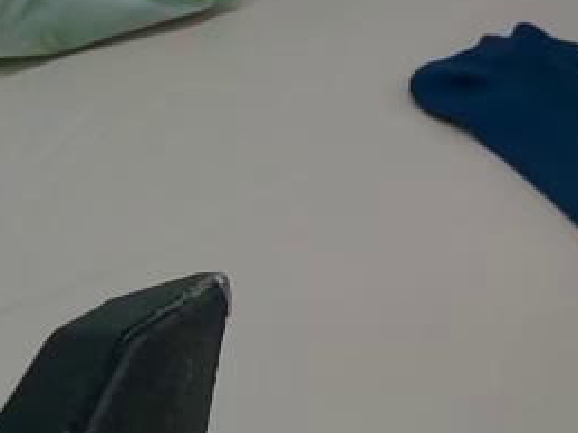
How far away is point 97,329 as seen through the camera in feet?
0.271

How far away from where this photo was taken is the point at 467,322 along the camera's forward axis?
0.900ft

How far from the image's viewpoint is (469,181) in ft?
1.124

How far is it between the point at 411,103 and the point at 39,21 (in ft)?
0.591

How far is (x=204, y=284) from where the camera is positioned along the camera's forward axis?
100 mm

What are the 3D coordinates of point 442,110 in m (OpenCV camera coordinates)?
(0.067, -0.046, 0.383)

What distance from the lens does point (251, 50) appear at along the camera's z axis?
461 mm

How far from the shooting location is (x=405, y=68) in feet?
1.410

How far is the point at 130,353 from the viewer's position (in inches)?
3.08

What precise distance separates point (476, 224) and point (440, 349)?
0.069 meters

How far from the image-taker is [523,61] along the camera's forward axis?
1.348 feet

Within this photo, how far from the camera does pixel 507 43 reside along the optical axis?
1.387 ft

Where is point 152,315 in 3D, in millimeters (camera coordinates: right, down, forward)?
(-12, 9, 86)

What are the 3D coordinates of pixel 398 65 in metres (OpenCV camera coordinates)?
(0.053, -0.074, 0.433)
